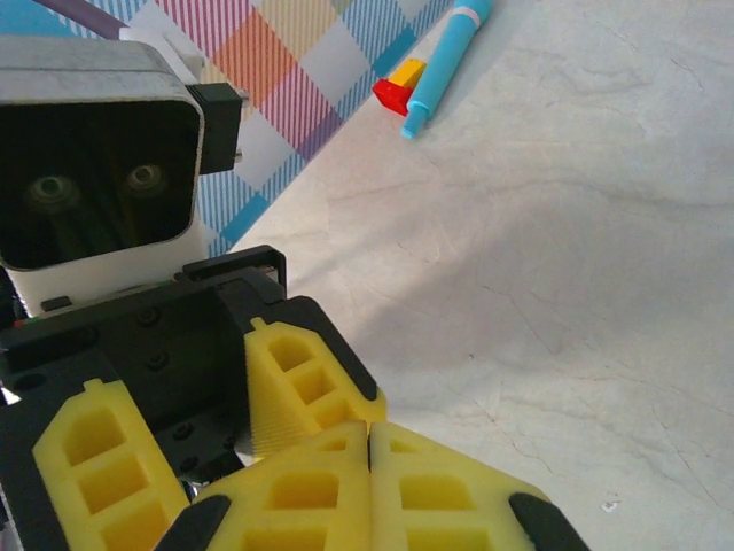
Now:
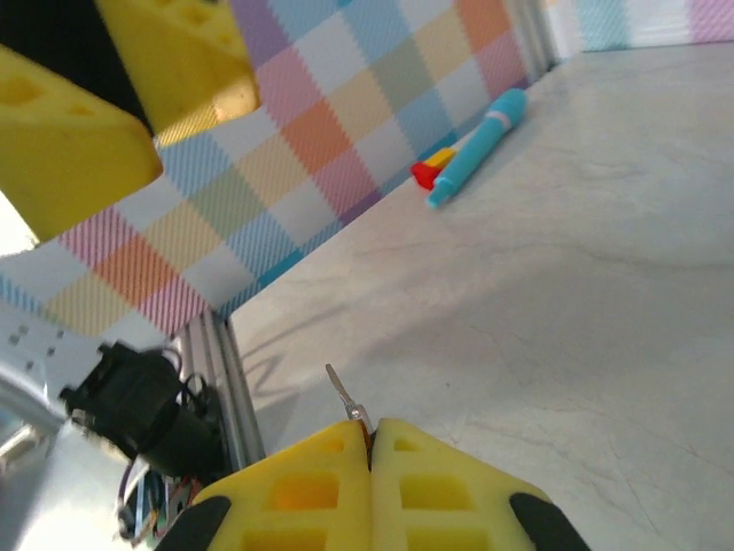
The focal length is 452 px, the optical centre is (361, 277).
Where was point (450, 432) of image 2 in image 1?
[485, 409]
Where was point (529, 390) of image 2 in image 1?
[561, 359]
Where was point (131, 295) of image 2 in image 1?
hidden
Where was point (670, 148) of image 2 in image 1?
[675, 48]
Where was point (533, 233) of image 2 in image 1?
[532, 167]
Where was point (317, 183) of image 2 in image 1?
[265, 115]
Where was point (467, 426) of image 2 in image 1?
[502, 401]
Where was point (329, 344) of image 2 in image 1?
[328, 314]
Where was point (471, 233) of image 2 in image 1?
[461, 169]
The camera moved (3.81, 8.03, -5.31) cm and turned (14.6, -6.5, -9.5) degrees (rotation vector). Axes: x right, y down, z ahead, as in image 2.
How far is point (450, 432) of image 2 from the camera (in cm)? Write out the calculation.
Match in image 1: (485, 409)
Lens distortion: small
With the camera's turn undone = (485, 409) rotated by (-14.6, 6.5, 9.5) degrees = (524, 583)
Parallax in y = 583 - 432 = 151 px
Pixels from centre = 583 - 277 = 306 px
Depth = (focal length * move down - pixels from centre * move ahead) / parallax = (452 * 8.03 - 306 * (-5.31)) / 151 = (3629.56 - (-1624.86)) / 151 = 5254.42 / 151 = 34.8 cm
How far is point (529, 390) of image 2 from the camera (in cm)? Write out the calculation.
Match in image 1: (561, 359)
Lens distortion: small
With the camera's turn undone = (561, 359) rotated by (-14.6, 6.5, 9.5) degrees = (620, 539)
Parallax in y = 539 - 390 = 149 px
Pixels from centre = 539 - 277 = 262 px
Depth = (focal length * move down - pixels from centre * move ahead) / parallax = (452 * 8.03 - 262 * (-5.31)) / 149 = (3629.56 - (-1391.22)) / 149 = 5020.78 / 149 = 33.7 cm
